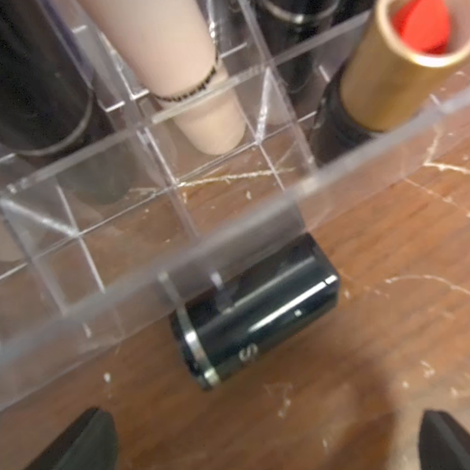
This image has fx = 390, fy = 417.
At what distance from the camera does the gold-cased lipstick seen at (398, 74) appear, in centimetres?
6.7 centimetres.
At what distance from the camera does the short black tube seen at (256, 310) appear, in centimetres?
9.6 centimetres.
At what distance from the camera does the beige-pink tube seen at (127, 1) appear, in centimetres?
6.8 centimetres.
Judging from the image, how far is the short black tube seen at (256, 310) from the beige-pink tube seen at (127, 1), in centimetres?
6.8 centimetres.
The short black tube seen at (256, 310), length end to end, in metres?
0.042 metres.
